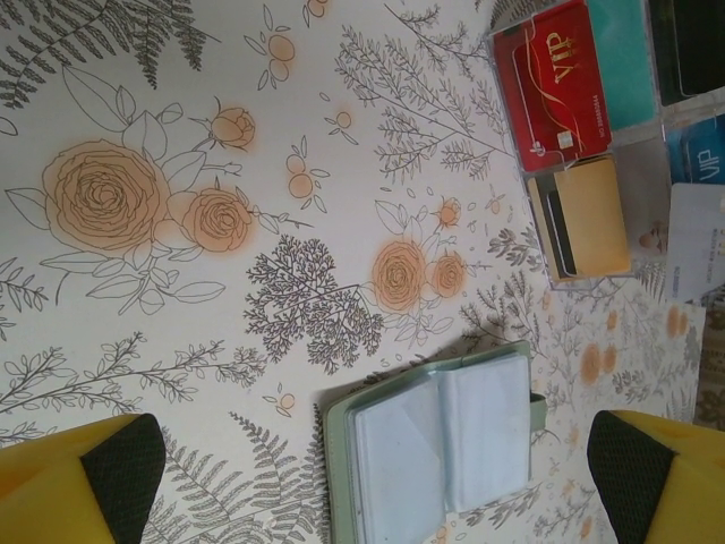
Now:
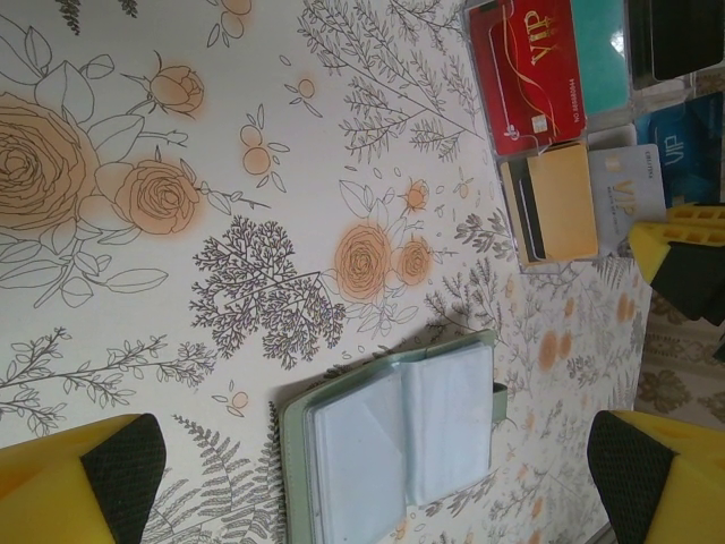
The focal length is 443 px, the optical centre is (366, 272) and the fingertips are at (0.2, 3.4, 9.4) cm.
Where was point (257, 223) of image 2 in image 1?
[302, 241]
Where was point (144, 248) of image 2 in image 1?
[205, 264]
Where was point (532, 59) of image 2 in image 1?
[556, 78]
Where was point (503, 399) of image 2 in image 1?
[541, 409]
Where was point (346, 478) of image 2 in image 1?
[386, 480]
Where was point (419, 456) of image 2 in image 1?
[457, 462]
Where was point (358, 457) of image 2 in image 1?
[397, 460]
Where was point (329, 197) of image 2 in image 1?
[365, 216]
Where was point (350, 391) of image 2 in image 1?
[388, 396]
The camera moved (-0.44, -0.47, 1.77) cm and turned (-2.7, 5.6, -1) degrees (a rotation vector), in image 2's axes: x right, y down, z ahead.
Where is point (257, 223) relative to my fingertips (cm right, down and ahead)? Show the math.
Same point in image 1: (302, 241)
Lens distortion: small
Without the rotation = (302, 241) rotated by (2.7, -5.6, 1) degrees = (257, 218)
Shift in y = 218 - 223 = -5 px, too small to triangulate
Depth ≈ 18.7 cm
Right of the camera = (x - centre x) · depth / focal length = (257 - 366) · 18.7 / 443 = -4.6 cm
Down from the camera = (y - centre y) · depth / focal length = (223 - 272) · 18.7 / 443 = -2.1 cm
Offset = (right, down, depth) - fingertips = (-4.6, -2.1, 18.7) - (0.2, 3.4, 9.4) = (-4.8, -5.5, 9.3) cm
Between the fingers? no
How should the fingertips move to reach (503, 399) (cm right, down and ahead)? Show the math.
Same point in image 1: (541, 409)
Lens distortion: small
Without the rotation = (541, 409) rotated by (2.7, -5.6, 1) degrees = (489, 385)
Shift in x = 489 - 503 = -14 px
Pixels from centre = 489 - 366 = 123 px
Depth = (focal length · move right - pixels from centre · move ahead) / shift = (443 · (-0.44) - 123 · 1.77) / (-14) = (-194.92 - 217.71) / (-14) = -412.63 / (-14) = 29.5 cm
Right of the camera = (x - centre x) · depth / focal length = (503 - 366) · 29.5 / 443 = 9.1 cm
Down from the camera = (y - centre y) · depth / focal length = (399 - 272) · 29.5 / 443 = 8.5 cm
Offset = (right, down, depth) - fingertips = (9.1, 8.5, 29.5) - (0.2, 3.4, 9.4) = (8.9, 5.1, 20.1) cm
Between the fingers? no
